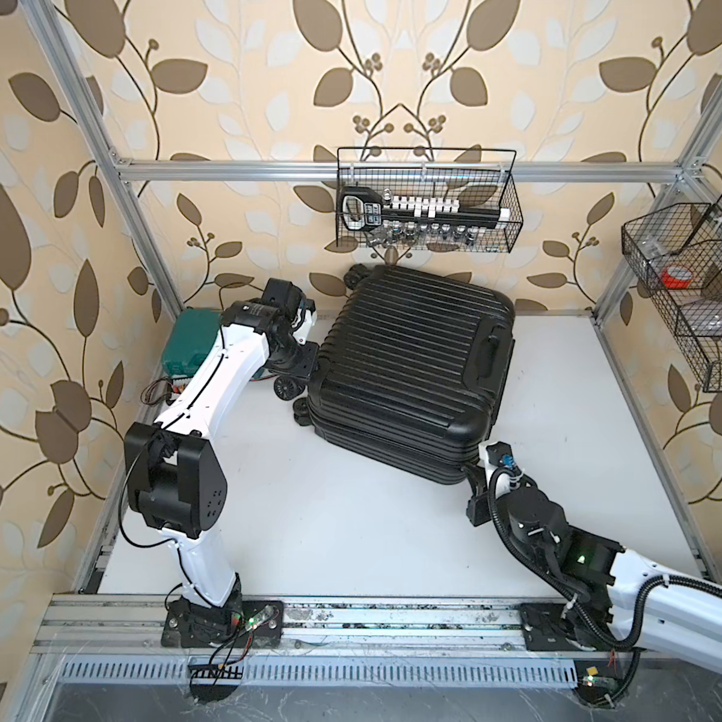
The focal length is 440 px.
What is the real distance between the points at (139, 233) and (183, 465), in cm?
78.2
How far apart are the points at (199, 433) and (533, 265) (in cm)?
95.8
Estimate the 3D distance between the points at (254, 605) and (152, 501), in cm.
38.0
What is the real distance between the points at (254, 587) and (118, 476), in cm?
40.7
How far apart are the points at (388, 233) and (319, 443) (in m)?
0.47
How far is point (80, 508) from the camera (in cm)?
84.5
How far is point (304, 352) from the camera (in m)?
0.80
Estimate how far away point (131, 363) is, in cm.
102.8
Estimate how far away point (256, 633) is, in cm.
74.2
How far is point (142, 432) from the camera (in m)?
0.48
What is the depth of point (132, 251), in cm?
107.6
